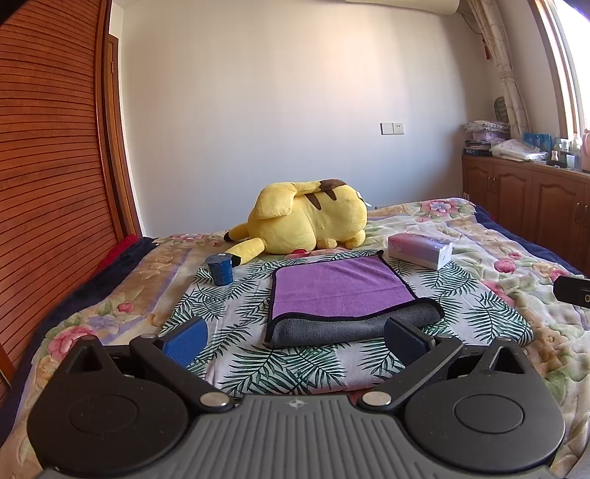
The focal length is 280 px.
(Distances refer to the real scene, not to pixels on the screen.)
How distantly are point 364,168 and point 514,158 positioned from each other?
1.022 m

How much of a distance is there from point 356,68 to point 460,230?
1370 millimetres

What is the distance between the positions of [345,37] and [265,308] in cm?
189.5

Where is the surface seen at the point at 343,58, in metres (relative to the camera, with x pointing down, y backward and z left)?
(-1.341, -1.502, -0.307)

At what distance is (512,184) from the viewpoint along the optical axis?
48.83 inches

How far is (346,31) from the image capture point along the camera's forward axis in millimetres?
1419

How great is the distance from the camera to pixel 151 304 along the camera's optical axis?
59.9cm

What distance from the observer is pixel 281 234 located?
32.14 inches

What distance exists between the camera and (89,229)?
70.8 centimetres

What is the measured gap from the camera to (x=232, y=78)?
1.529 m

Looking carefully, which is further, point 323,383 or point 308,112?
point 308,112

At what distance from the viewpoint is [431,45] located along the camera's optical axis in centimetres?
142.6

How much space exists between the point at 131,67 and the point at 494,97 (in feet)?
9.349

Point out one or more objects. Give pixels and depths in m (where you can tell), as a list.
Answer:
- palm-leaf cloth [235, 317]: 0.513 m
- tissue pack [420, 251]: 0.618 m
- yellow plush toy [306, 221]: 0.840 m
- wooden wardrobe [47, 184]
- grey underside [344, 328]: 0.418 m
- blue cup [219, 270]: 0.635 m

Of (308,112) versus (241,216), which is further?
(241,216)

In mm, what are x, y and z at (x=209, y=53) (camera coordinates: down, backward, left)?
(-1394, -1442, 610)

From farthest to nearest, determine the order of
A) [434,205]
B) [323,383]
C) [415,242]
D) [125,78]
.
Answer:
[125,78], [434,205], [415,242], [323,383]

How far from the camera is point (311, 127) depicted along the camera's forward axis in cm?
167.9
